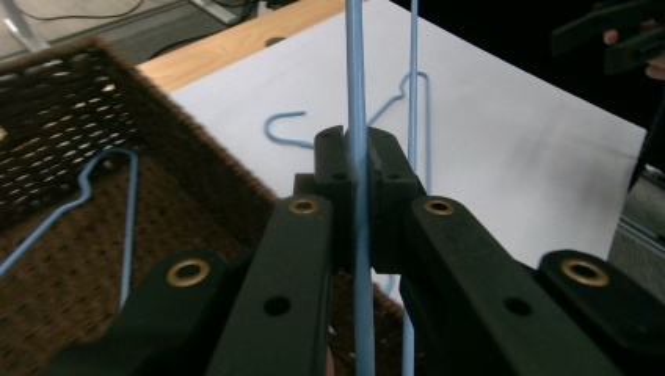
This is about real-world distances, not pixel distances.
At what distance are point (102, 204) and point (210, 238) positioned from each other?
0.105 meters

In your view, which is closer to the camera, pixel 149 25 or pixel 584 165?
pixel 584 165

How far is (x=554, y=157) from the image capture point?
442 millimetres

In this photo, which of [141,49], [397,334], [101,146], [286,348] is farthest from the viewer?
[141,49]

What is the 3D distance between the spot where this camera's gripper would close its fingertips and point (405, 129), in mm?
348

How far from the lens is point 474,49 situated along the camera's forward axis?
0.574m

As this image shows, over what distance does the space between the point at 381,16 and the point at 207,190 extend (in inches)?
19.15

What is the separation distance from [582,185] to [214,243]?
436 millimetres

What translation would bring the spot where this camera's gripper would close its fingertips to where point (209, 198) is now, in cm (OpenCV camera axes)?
(-11.1, 1.3, 18.5)

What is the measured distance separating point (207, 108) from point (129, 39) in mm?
1574

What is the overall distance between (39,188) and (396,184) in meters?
0.346

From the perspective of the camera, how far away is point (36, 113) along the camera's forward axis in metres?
0.263

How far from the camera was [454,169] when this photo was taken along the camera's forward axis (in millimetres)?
406

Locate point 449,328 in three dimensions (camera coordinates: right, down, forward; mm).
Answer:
(21, 25, 61)

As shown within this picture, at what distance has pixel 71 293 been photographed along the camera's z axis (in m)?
0.260

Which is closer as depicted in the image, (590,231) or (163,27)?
(590,231)

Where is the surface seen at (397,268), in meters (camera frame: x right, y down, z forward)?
(0.017, 0.022, 0.091)

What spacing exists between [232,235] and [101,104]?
0.537 ft

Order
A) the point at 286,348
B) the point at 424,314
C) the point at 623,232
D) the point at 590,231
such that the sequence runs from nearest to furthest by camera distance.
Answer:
the point at 286,348
the point at 424,314
the point at 590,231
the point at 623,232

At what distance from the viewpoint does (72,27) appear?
5.208 feet

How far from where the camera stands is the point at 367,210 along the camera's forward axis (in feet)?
0.314

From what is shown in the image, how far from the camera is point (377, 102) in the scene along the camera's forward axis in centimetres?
46.0

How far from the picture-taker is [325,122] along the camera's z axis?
42.1 centimetres

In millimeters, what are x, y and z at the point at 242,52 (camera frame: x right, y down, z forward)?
(-138, -208, 519)

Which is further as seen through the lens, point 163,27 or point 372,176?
point 163,27

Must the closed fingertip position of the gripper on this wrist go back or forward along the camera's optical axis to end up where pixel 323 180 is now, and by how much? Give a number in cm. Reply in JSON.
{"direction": "back", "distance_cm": 1.9}

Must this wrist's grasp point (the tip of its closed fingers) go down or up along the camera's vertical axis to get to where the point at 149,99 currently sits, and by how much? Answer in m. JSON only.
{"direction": "up", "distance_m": 0.061}
